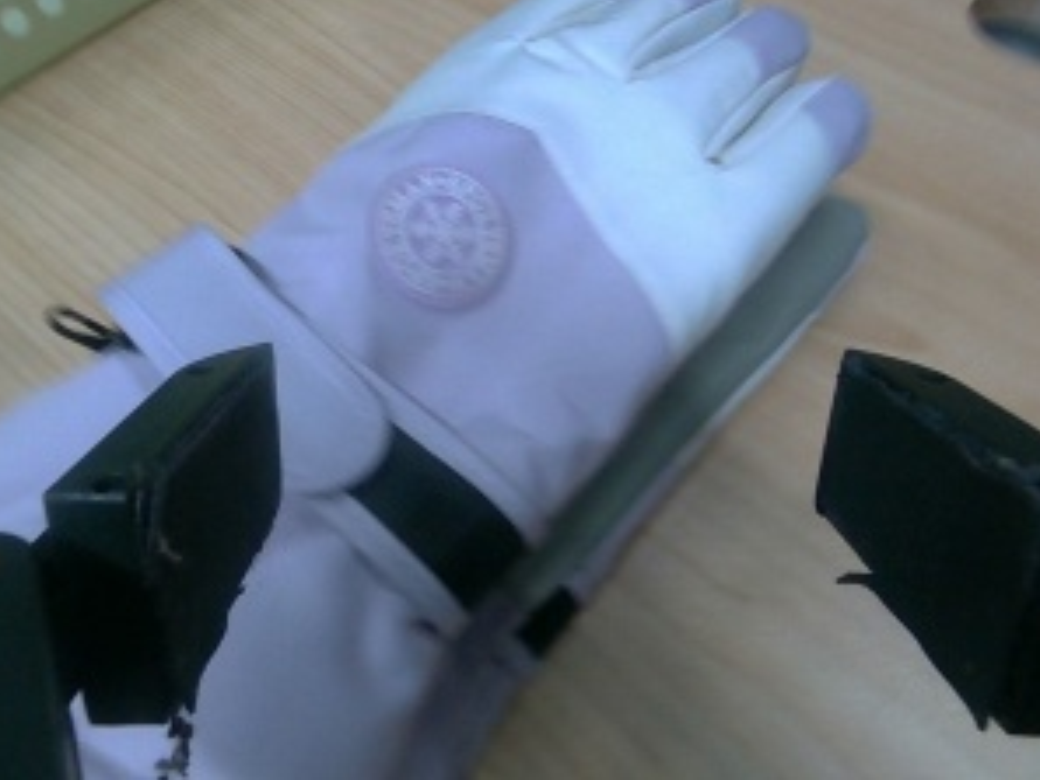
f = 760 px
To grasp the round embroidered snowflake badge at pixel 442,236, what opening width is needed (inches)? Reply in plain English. From the image, the width of the round embroidered snowflake badge at pixel 442,236 is estimated at 1.1 inches.
